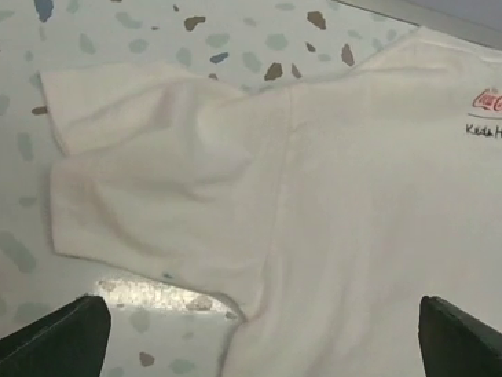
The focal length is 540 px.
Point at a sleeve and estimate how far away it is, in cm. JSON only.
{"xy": [164, 183], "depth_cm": 38.8}
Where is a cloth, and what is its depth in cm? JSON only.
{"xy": [461, 172], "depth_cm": 49.4}
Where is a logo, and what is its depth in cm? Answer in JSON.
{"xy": [491, 101], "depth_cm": 52.4}
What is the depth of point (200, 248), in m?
0.389
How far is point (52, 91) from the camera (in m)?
0.370
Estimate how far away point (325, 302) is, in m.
0.419
